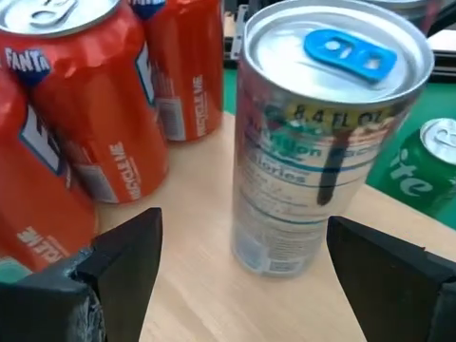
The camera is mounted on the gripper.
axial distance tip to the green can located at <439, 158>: 15.5 cm
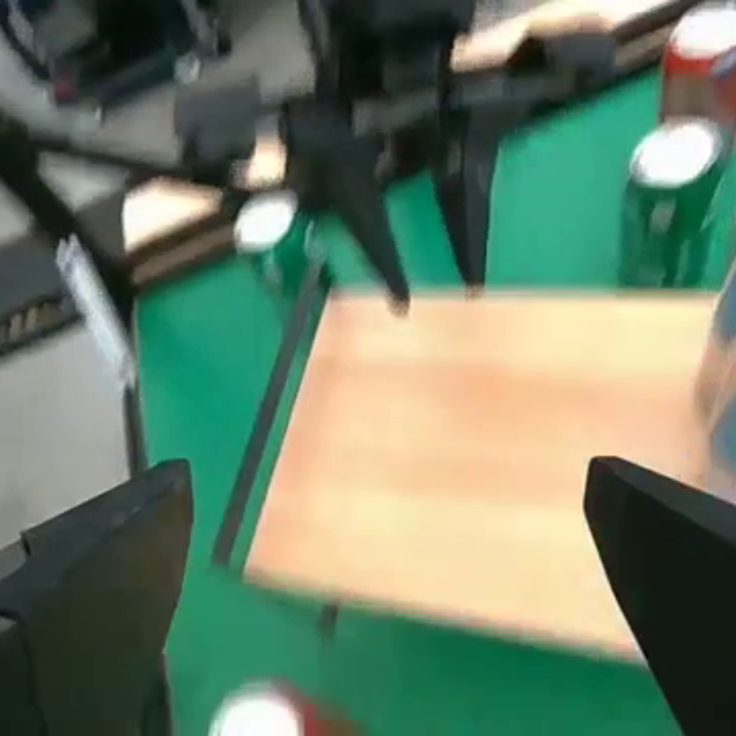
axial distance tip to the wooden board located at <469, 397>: 26.0 cm
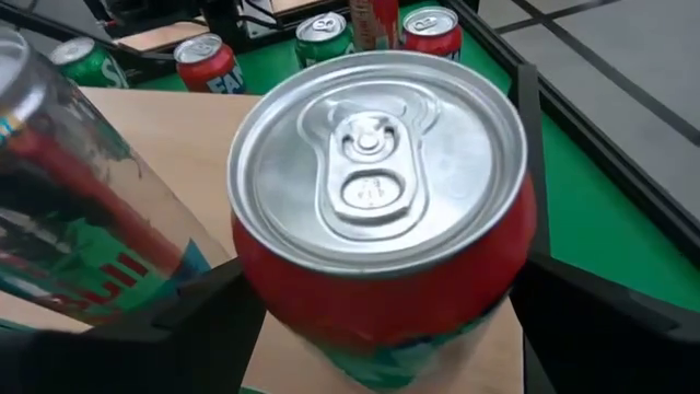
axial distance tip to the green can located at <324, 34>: 30.3 cm
